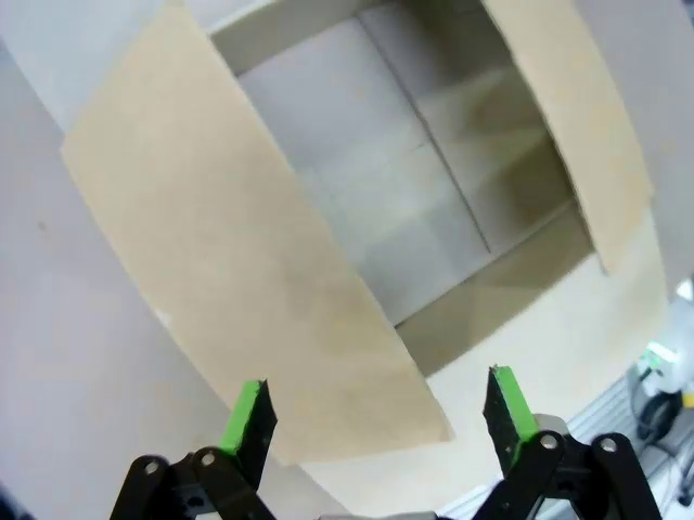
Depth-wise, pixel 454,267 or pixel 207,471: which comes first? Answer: pixel 207,471
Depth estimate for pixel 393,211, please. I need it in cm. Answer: 34.5
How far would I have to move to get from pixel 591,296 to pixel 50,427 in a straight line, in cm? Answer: 47.0
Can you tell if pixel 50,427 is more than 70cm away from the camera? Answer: No
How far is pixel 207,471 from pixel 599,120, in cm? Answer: 26.9
